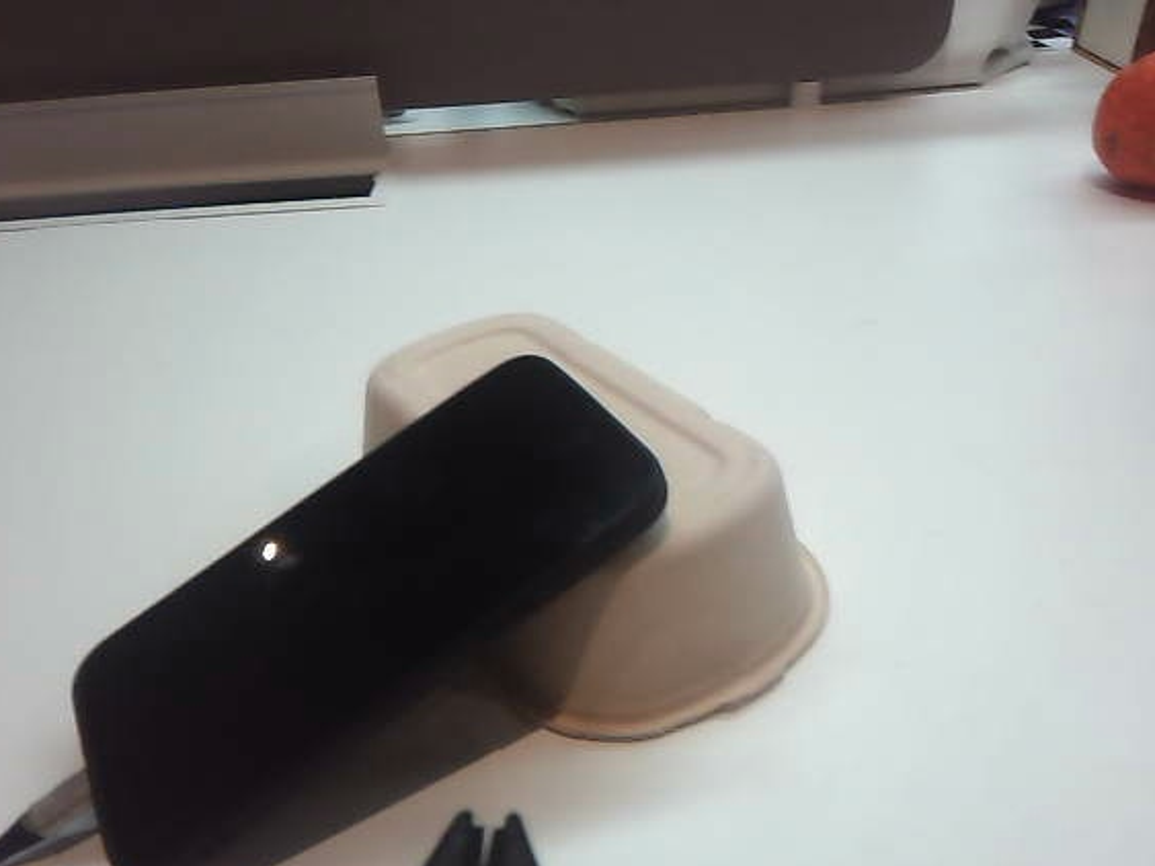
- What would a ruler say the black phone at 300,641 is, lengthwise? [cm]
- 16.1 cm
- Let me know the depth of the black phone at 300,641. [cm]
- 23.9 cm
